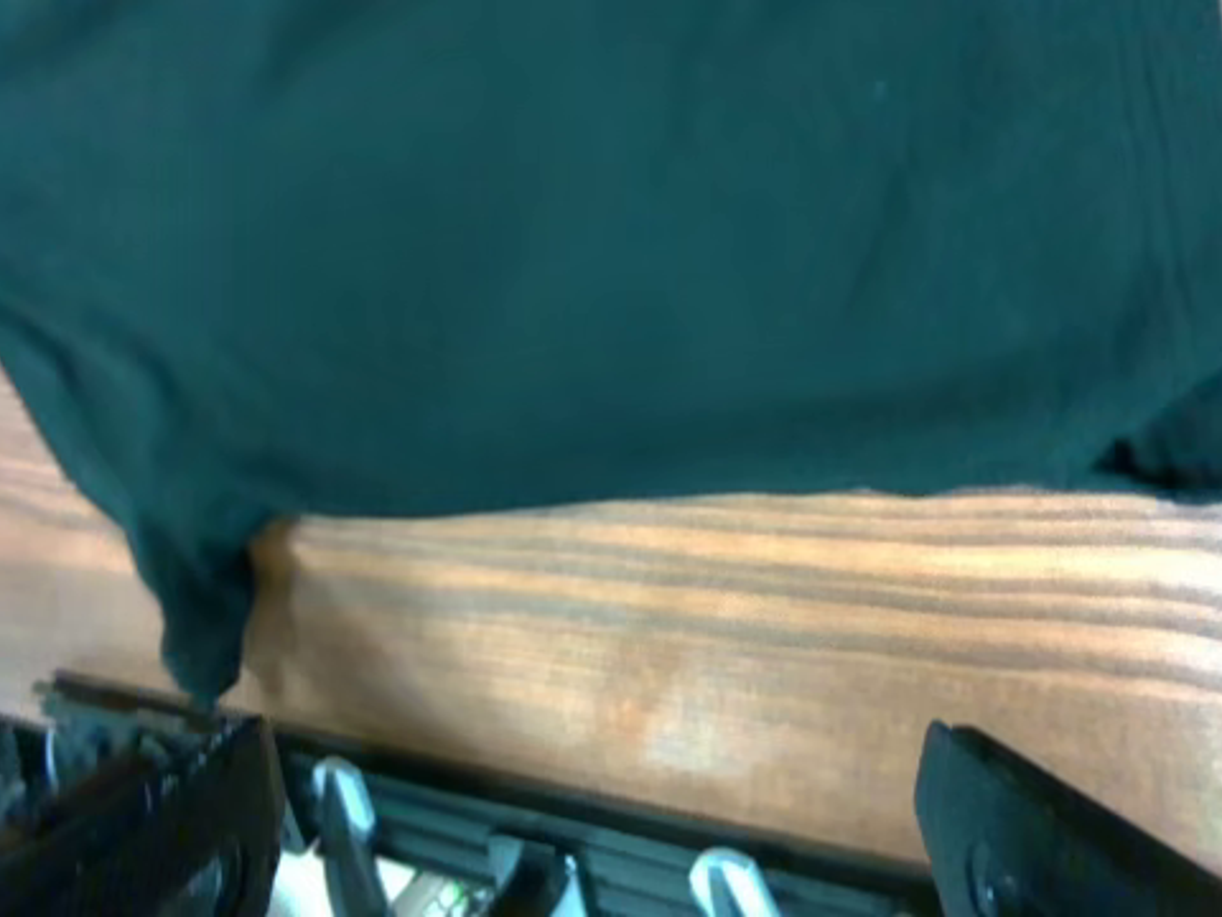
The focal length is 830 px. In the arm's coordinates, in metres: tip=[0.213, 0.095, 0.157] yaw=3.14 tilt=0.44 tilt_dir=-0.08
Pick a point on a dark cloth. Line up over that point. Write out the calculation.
Dark cloth: pixel (385, 255)
Where the gripper would land: (866, 381)
Error right in the picture ≈ -0.172 m
Error up in the picture ≈ 0.022 m
Picture right, in the arm's axes = (cos(yaw), sin(yaw)) = (cos(3.14), sin(3.14)) = (-1.000, 0.002)
Picture up, in the arm's axes = (-sin(yaw), cos(yaw)) = (-0.002, -1.000)
Move = error right × picture right + error up × picture up = -0.172 × (-1.000, 0.002) + 0.022 × (-0.002, -1.000) = (0.172, -0.022) m
Goal = tip + move = (0.213, 0.095) + (0.172, -0.022) = (0.385, 0.073) m
Length of the move = √(0.172² + (-0.022)²) = 0.173 m
Lined up to begin with (within 0.02 m)? 0.173 ≥ 0.02, so no
